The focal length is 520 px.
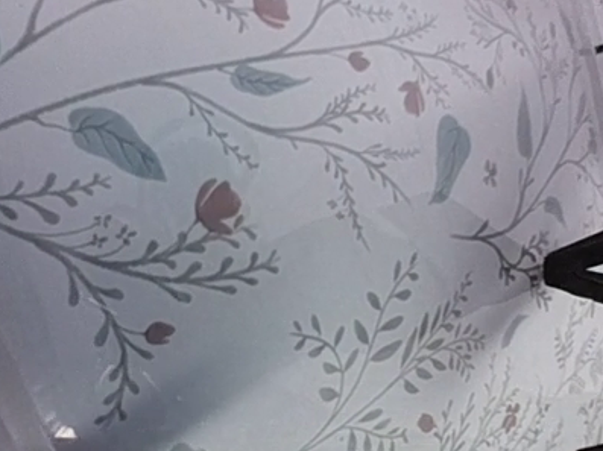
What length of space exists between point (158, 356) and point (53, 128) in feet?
0.168

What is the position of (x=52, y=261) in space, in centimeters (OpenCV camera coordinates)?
(-4.7, 0.7, 9.0)

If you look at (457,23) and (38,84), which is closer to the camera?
(38,84)

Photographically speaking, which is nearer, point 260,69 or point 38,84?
point 38,84

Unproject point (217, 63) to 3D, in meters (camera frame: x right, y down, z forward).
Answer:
(-0.019, -0.037, 0.114)

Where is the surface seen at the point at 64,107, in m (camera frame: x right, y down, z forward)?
(-0.046, -0.024, 0.092)

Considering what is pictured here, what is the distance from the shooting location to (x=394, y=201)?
0.490 feet

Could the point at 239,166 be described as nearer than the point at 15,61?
No

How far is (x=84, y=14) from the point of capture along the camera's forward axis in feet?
0.309

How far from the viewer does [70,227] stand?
0.092m

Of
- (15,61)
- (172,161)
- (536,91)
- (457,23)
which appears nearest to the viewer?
(15,61)

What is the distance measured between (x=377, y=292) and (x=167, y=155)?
71 mm

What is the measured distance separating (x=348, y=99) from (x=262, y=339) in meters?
0.068

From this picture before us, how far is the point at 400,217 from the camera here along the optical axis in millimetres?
151

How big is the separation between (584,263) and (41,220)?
0.202 meters

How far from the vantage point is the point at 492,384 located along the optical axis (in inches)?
7.31

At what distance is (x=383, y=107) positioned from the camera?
148mm

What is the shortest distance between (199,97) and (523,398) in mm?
183

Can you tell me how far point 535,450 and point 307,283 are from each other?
0.168 meters

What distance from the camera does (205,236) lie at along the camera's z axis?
11.1 cm

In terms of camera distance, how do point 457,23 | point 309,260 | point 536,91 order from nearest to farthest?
1. point 309,260
2. point 457,23
3. point 536,91

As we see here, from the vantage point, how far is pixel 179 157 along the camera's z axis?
10.8 cm

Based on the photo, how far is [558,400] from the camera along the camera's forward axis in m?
0.229
